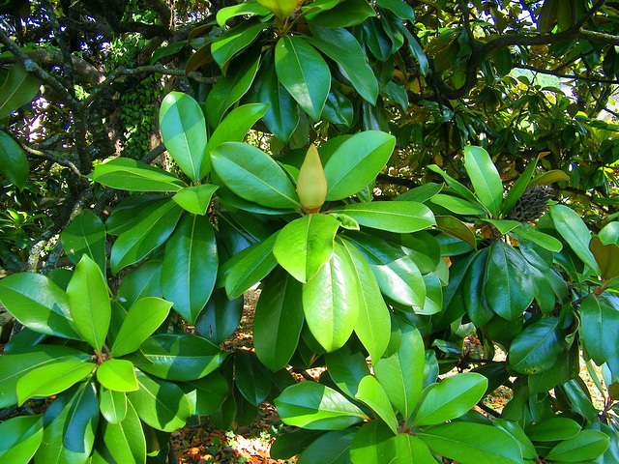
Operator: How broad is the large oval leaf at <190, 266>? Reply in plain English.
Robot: The real width of the large oval leaf at <190, 266> is roughly 7.6 centimeters.
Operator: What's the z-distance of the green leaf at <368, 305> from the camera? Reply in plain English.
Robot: Measured from the camera, the green leaf at <368, 305> is 72.8 centimeters away.
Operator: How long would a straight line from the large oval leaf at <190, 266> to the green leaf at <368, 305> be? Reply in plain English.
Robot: Measured in 3D, the distance from the large oval leaf at <190, 266> to the green leaf at <368, 305> is 25.8 centimeters.
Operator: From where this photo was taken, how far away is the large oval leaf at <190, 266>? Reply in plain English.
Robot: From the lens, the large oval leaf at <190, 266> is about 78.9 centimeters away.
